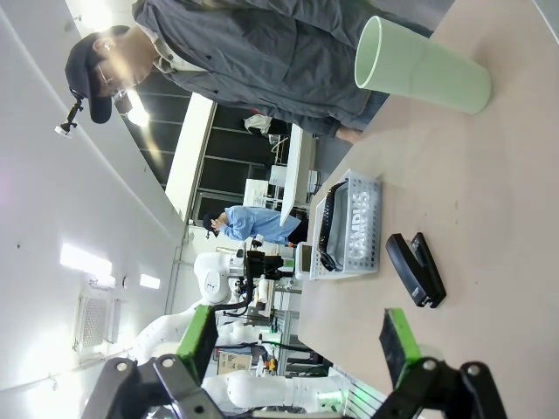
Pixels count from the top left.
Does the basket @ (349, 226) lie farther from the camera than the cup @ (423, 65)? True or false?
true
How far is the stapler @ (418, 270) away from the point at (383, 65), in inches? Reply in plain English.
Going straight from the stapler @ (418, 270) to the point at (383, 65) covers 10 inches.
camera to the stapler @ (418, 270) distance pls
(in inches) Reply in plain English.
Looking through the camera, the stapler @ (418, 270) is about 15 inches away.
Please tell me the depth of the point at (383, 65) as seen from the camera. (in inches) Reply in plain English.
Along the camera's viewing axis, the point at (383, 65) is 11 inches out.
How far does the camera sit from the point at (286, 187), in inches? Reply in plain English.
The range from the camera to the point at (286, 187) is 89 inches.
